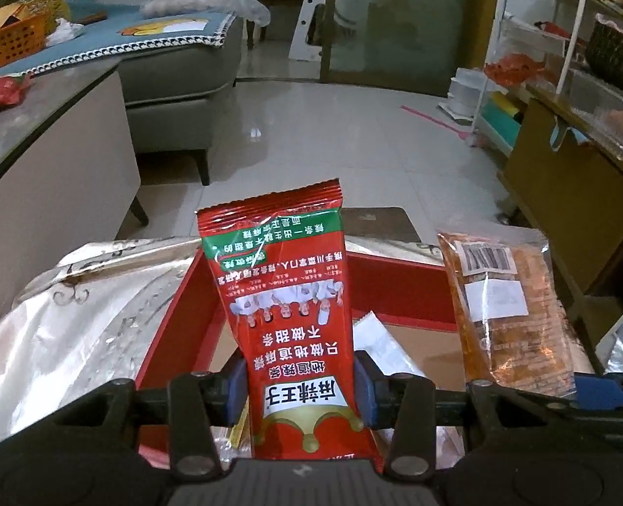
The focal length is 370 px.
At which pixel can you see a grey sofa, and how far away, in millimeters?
(171, 79), 677 millimeters

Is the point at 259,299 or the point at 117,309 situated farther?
the point at 117,309

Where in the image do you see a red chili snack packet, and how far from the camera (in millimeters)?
(289, 304), 139 millimeters

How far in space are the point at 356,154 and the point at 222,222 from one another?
41.20 inches

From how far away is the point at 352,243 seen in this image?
38.7 centimetres

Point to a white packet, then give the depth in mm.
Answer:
(376, 343), 274 mm

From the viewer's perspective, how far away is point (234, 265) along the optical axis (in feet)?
0.461

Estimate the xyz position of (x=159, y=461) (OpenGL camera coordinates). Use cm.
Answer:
(-7.6, -10.4, -14.8)

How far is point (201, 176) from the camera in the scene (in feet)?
3.008

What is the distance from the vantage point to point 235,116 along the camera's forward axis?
1.290 metres

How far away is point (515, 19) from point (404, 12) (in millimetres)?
733

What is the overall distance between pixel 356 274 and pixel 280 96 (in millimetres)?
1393

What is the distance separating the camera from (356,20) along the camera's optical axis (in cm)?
152.0

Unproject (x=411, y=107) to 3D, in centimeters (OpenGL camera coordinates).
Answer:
(45.7, 66.4, -151.5)

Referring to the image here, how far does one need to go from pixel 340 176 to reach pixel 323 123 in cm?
37.1

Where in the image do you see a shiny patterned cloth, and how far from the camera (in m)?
[69, 323], 0.278 m

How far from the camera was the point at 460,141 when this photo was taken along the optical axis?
1.293 m

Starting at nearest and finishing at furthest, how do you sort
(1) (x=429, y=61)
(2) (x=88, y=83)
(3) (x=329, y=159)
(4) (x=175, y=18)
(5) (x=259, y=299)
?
(5) (x=259, y=299) < (2) (x=88, y=83) < (4) (x=175, y=18) < (3) (x=329, y=159) < (1) (x=429, y=61)

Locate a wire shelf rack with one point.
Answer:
(543, 31)

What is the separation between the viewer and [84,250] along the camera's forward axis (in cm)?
34.7

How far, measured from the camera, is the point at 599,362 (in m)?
0.438

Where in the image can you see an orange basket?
(5, 41)
